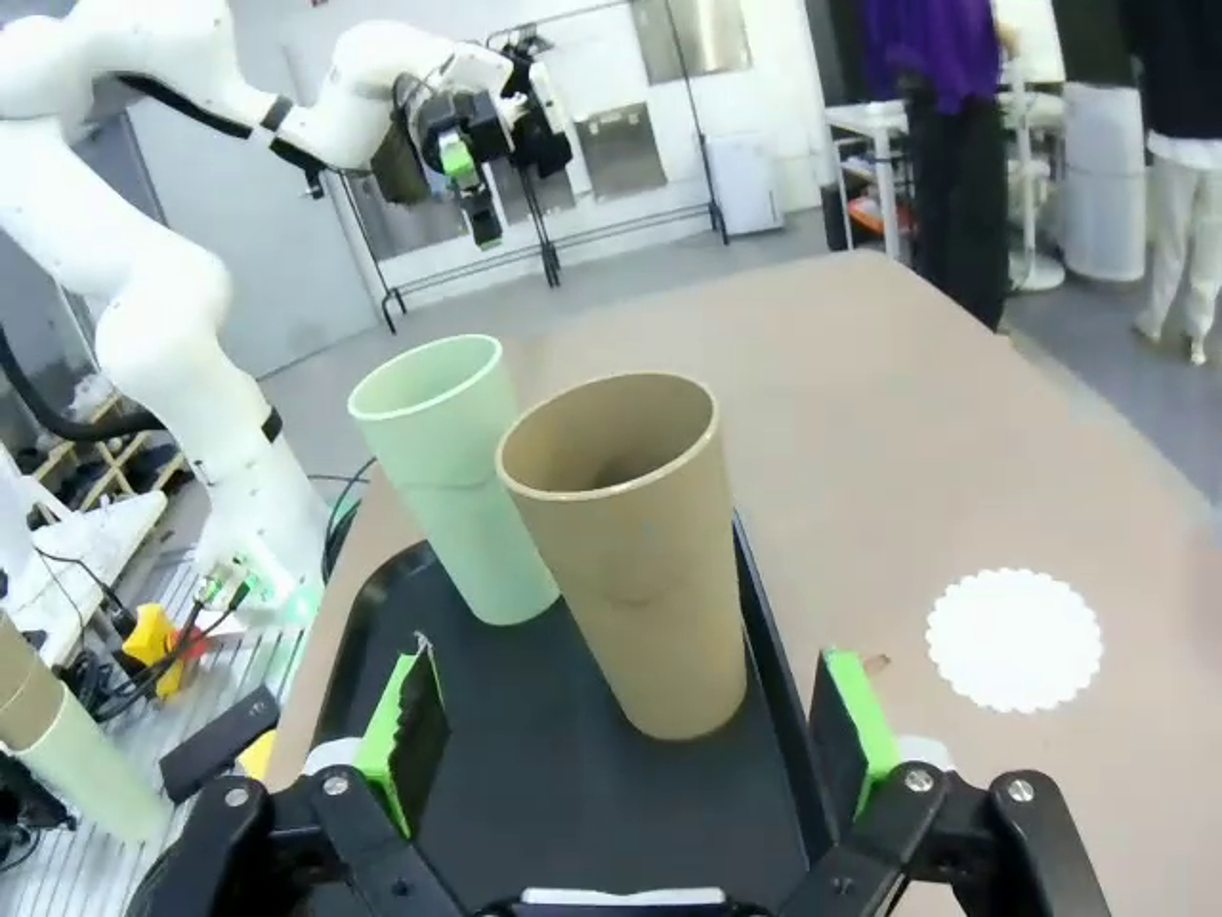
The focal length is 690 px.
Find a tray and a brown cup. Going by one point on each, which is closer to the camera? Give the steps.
Tray: pixel (554, 797), depth ≈ 30.4 cm
Brown cup: pixel (638, 597), depth ≈ 25.0 cm
Compare the depths: 25.0 < 30.4
Closer: brown cup
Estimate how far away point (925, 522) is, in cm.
39.8
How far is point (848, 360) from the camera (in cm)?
58.1
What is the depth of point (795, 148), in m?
3.63
